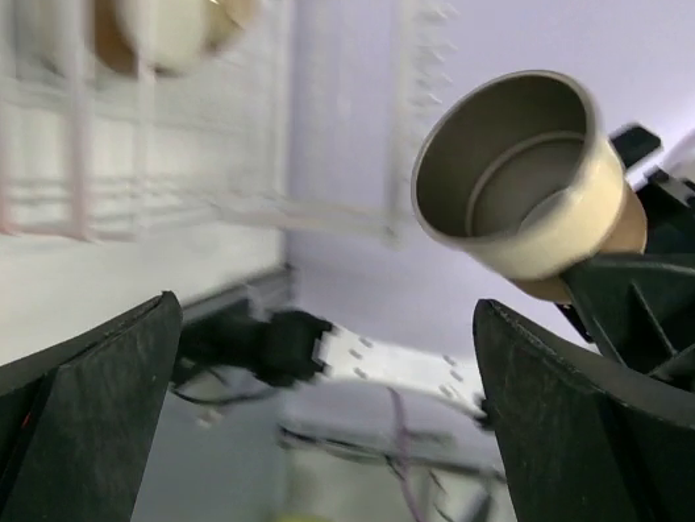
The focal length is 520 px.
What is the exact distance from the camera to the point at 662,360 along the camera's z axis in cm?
22.9

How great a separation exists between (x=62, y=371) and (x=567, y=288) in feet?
0.572

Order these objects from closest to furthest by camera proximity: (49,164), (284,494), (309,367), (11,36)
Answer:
1. (11,36)
2. (49,164)
3. (309,367)
4. (284,494)

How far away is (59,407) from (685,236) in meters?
0.276

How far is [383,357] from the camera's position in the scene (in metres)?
0.601

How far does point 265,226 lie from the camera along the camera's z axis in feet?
1.644

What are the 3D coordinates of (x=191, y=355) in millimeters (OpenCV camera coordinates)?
(-175, 106, 582)

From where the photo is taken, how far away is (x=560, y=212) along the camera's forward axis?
172 mm

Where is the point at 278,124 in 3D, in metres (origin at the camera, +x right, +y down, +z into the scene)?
(-0.105, -0.208, 0.778)

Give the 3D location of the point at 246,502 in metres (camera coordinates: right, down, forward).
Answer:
(-0.160, 0.383, 0.825)

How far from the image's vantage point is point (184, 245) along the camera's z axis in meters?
0.574

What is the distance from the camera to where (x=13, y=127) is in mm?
347

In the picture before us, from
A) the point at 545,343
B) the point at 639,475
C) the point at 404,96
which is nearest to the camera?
the point at 639,475

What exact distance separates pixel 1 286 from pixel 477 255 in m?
0.329

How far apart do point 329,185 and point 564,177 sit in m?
0.676

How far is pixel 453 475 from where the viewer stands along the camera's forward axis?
88.5 cm

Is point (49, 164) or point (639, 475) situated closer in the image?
point (639, 475)

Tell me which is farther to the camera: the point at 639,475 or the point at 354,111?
the point at 354,111

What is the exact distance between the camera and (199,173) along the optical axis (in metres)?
0.585

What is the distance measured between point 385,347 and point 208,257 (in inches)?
9.42

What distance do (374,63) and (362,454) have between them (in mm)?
661

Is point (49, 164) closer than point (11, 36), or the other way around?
point (11, 36)

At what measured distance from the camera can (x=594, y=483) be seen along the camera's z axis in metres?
0.077
